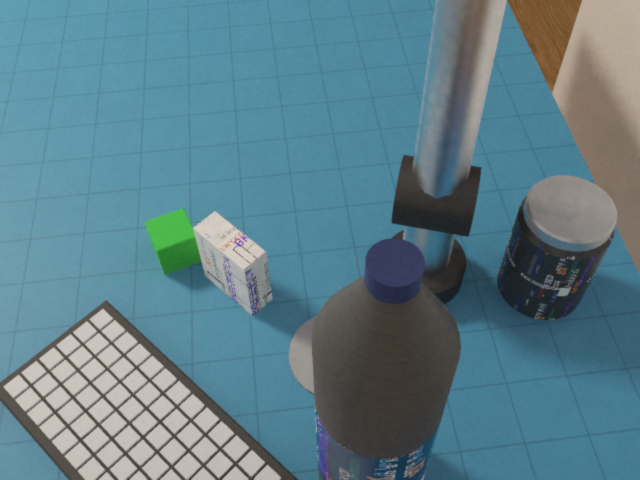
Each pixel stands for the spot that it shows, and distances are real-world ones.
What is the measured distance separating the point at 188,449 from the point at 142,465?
0.040 meters

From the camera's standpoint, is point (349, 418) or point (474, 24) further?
point (474, 24)

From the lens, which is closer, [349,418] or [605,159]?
[349,418]

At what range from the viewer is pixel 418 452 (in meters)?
0.459

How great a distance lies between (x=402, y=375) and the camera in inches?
14.88

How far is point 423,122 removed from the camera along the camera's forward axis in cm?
55.0

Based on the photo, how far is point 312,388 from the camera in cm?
64.2

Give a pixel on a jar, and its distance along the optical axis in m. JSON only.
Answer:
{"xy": [556, 246], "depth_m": 0.596}

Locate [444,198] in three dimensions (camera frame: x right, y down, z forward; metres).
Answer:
(0.105, -0.035, 0.588)

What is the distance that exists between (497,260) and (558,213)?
13.6 cm

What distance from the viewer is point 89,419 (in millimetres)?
614

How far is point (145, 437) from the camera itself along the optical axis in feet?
1.988

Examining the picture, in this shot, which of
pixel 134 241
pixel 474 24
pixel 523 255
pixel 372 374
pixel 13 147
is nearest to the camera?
pixel 372 374

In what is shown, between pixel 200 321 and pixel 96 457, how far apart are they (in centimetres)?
15.9

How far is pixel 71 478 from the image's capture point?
1.921 ft

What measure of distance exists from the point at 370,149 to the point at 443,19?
1.164ft

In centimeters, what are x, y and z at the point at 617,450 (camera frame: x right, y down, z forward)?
(25.8, 18.3, 60.7)

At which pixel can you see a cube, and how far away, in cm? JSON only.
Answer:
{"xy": [173, 240], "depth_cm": 70.0}

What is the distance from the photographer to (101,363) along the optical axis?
650mm
